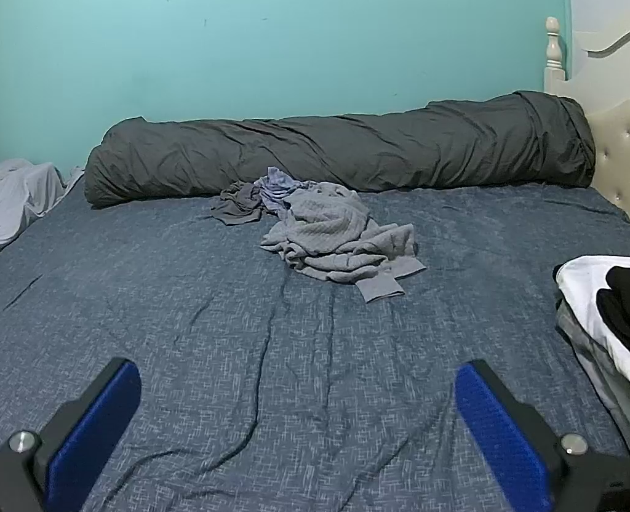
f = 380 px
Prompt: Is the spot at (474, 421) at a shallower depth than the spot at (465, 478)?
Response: yes

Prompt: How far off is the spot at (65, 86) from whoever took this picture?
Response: 1.266 metres

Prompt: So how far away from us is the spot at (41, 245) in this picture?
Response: 0.974 metres

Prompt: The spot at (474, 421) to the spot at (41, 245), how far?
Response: 1.270 metres

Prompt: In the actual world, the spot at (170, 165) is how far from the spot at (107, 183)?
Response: 0.238 metres

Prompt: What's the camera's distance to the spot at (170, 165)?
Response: 1.117 metres

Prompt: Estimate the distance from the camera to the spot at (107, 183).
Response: 1.114 metres

